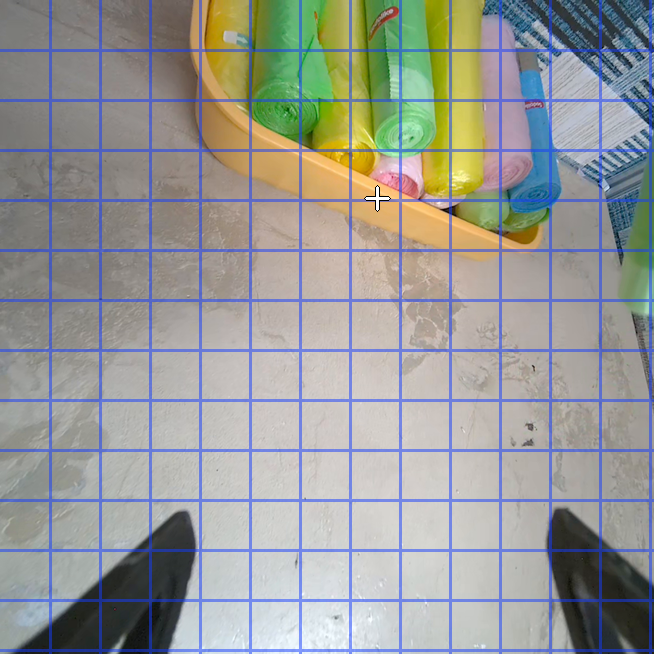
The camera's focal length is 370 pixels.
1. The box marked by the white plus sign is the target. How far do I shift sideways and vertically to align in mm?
right: 3; up: 39
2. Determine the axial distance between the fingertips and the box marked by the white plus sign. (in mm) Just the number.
218
